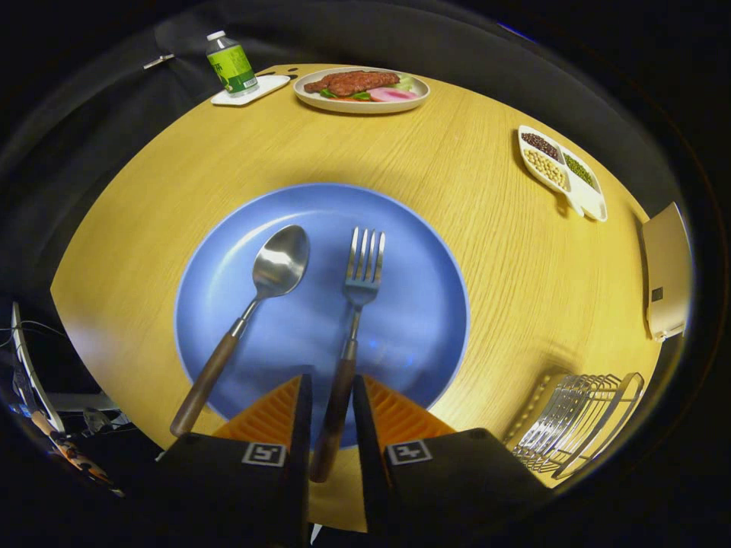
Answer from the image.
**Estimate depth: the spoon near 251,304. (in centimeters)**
Looks like 15.7cm.

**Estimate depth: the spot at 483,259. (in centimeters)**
Looks like 18.6cm.

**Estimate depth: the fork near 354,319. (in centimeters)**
Looks like 15.9cm.

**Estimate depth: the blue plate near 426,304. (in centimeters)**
Looks like 16.6cm.

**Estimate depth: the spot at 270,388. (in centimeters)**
Looks like 14.4cm.

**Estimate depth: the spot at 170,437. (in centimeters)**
Looks like 12.5cm.

